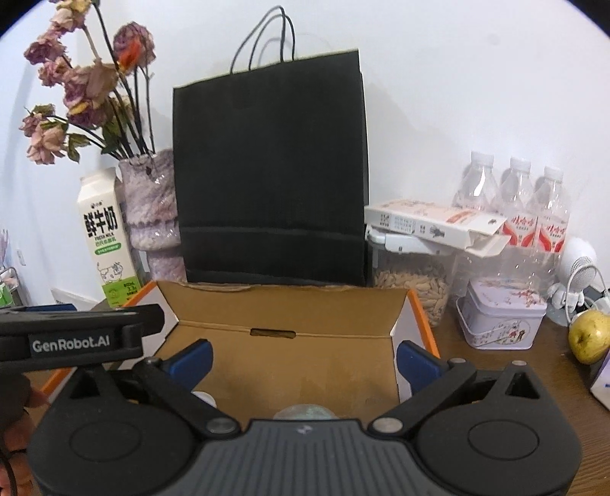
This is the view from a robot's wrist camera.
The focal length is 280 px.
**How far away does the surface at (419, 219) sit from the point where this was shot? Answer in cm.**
That's 27.6 centimeters.

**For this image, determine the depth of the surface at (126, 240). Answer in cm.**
It's about 38.7 centimeters away.

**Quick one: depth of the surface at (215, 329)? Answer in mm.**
360 millimeters or so.

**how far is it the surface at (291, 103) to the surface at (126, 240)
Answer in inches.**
It's about 12.8 inches.

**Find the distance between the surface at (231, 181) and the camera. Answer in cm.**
Maybe 32.2 centimeters.

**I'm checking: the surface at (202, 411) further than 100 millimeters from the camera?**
No.

